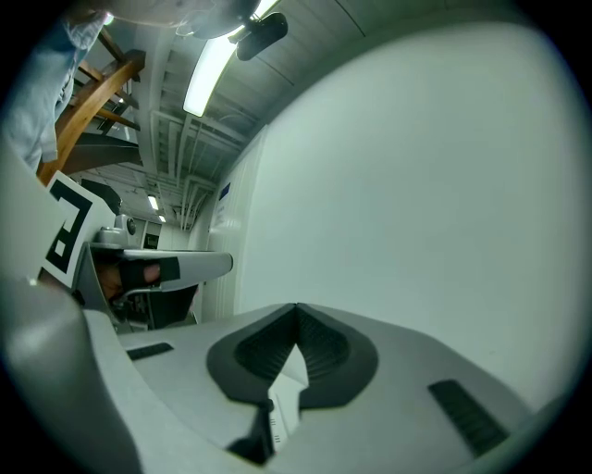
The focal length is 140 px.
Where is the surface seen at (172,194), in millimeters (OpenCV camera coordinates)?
(-2424, -788, 2132)

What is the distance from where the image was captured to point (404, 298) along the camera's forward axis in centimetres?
20.8

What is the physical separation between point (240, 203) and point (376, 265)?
0.819 meters

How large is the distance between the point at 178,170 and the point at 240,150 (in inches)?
39.22

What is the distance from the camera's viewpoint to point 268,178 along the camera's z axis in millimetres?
642

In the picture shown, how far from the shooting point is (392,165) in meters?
0.261

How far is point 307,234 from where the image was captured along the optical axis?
405 mm

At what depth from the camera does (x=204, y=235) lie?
1683 millimetres

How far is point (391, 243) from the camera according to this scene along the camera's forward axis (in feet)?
0.804

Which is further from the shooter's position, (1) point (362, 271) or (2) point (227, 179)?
(2) point (227, 179)

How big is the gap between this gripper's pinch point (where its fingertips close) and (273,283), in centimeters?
39.3

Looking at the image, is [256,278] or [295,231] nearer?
[295,231]

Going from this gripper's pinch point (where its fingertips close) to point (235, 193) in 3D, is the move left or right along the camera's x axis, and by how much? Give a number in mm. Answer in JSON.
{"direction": "left", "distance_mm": 453}

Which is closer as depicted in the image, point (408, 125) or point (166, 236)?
point (408, 125)

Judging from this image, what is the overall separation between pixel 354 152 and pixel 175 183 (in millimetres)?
2643

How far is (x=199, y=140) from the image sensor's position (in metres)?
1.152

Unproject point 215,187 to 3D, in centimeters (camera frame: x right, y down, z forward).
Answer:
(-120.6, -70.3, 182.1)

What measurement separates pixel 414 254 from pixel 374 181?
0.591 feet

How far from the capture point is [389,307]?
0.222 meters

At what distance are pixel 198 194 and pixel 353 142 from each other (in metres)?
2.579

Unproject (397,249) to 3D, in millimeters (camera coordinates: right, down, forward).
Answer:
(192, 27, 236)

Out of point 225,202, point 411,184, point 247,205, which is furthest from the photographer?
point 225,202

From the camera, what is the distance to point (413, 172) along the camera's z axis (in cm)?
22.9

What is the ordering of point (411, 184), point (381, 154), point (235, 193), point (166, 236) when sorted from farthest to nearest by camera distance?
point (166, 236) > point (235, 193) > point (381, 154) > point (411, 184)

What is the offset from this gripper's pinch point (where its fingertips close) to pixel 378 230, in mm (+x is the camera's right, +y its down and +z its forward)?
(176, -62, 161)

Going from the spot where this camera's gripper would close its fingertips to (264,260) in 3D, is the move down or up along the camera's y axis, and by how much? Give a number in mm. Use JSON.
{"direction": "down", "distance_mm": 46}

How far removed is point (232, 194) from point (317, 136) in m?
0.807
